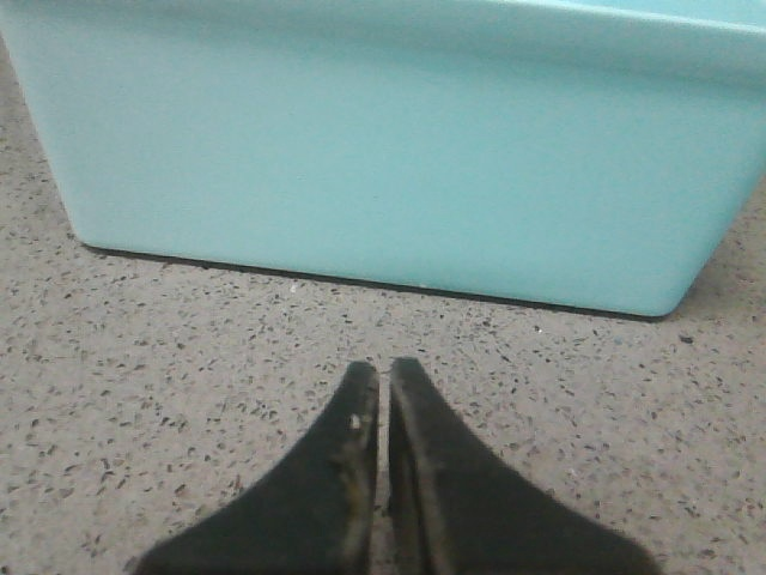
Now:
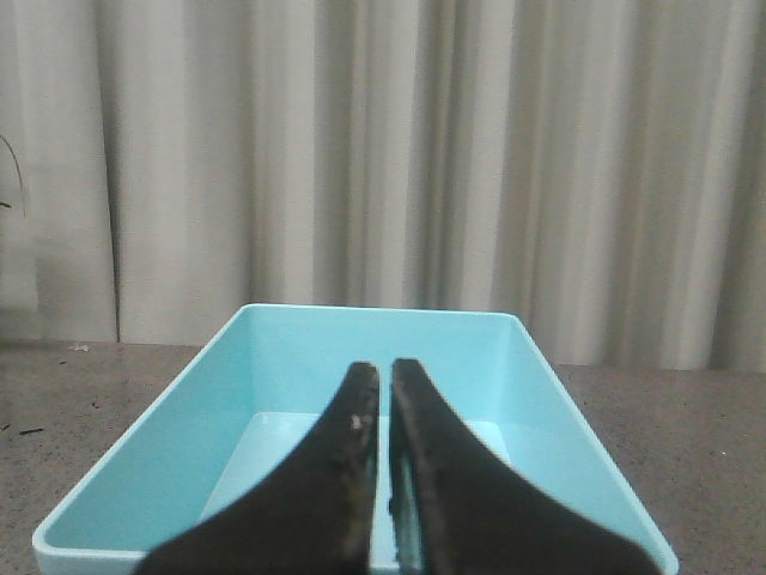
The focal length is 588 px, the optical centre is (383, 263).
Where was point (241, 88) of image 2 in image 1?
out of view
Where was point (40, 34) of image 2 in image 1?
out of view
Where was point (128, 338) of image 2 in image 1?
out of view
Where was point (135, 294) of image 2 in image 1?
out of view
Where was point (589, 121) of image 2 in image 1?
out of view
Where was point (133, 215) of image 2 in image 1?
out of view
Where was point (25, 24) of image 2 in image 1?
out of view
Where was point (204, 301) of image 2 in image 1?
out of view
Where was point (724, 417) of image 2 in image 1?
out of view
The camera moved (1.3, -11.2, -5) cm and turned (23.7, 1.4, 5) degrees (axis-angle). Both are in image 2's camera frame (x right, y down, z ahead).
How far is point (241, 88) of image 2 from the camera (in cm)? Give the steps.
Same point in image 1: out of view, so can't triangulate
Depth by eye ~ 65.4 cm
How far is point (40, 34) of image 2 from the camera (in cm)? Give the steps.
Same point in image 1: out of view, so can't triangulate
Depth by eye ~ 61.1 cm
